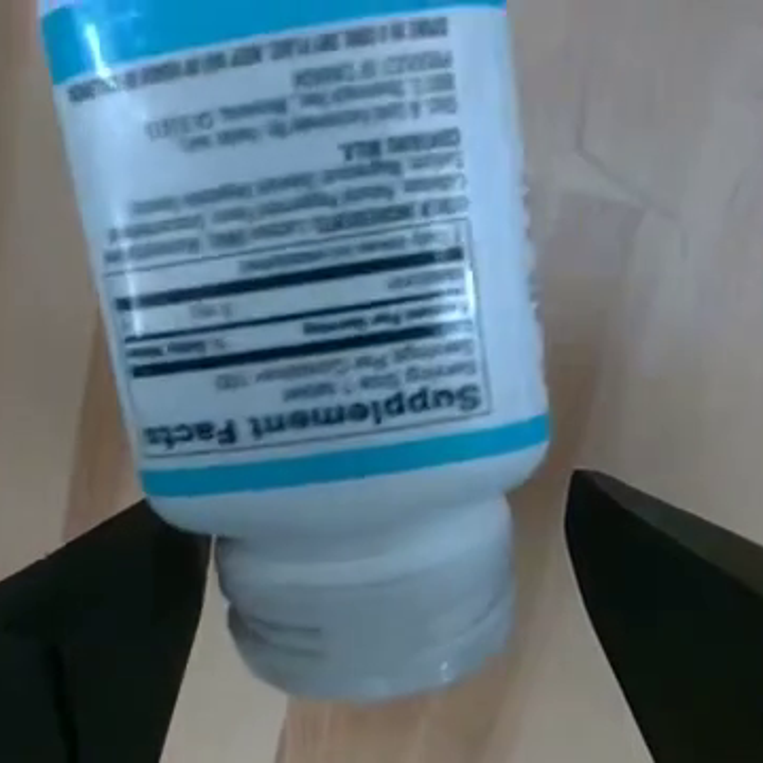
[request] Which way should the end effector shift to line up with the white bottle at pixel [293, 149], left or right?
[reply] left
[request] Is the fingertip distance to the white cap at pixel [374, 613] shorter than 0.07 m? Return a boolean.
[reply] true
